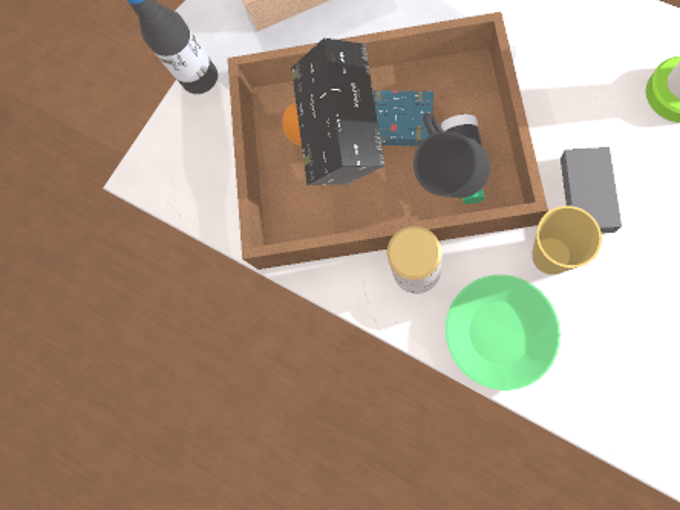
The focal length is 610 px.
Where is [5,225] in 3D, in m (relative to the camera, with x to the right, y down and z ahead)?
(-1.020, -0.094, 1.933)

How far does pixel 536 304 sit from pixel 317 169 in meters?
0.34

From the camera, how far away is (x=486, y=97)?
877 mm

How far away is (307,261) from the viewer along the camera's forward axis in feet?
2.83

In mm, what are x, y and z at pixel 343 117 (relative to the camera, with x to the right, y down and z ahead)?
(5, -173, 749)

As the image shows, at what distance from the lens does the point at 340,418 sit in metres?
1.67

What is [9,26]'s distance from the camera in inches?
82.45

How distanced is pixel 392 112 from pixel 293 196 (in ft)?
0.62

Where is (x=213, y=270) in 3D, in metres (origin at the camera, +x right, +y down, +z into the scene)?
(-0.365, 0.041, 1.804)

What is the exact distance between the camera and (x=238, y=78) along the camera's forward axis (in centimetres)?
86.1

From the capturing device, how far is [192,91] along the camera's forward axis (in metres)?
0.94

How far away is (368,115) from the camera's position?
0.77 m

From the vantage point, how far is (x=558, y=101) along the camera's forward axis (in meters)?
0.86

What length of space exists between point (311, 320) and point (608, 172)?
3.526 ft

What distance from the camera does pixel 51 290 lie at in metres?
1.87
